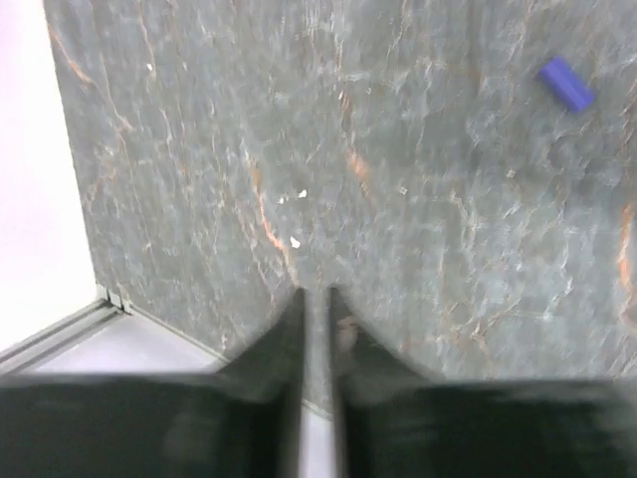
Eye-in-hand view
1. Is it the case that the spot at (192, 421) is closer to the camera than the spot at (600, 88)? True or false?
true
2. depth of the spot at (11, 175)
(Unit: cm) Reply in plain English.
49.0 cm or so.
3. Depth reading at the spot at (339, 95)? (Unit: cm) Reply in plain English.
Roughly 29.6 cm.
